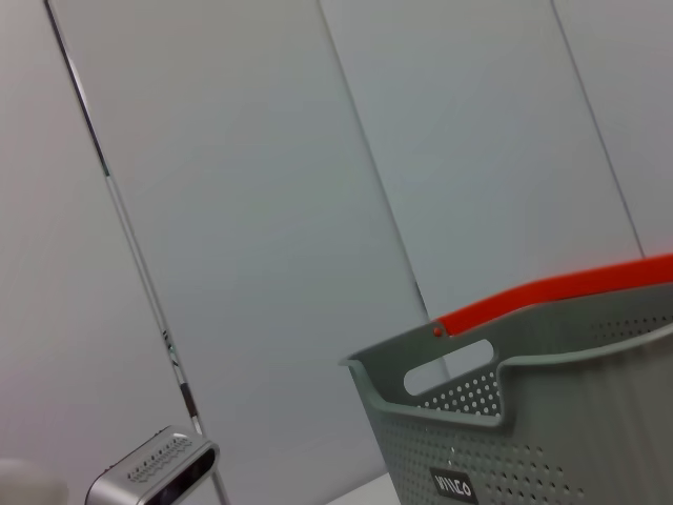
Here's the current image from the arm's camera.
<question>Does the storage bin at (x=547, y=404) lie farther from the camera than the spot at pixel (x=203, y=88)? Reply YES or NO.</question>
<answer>NO.</answer>
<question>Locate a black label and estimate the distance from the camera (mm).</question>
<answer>(x=452, y=487), 461 mm</answer>
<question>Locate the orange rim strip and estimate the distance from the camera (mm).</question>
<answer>(x=557, y=294), 667 mm</answer>
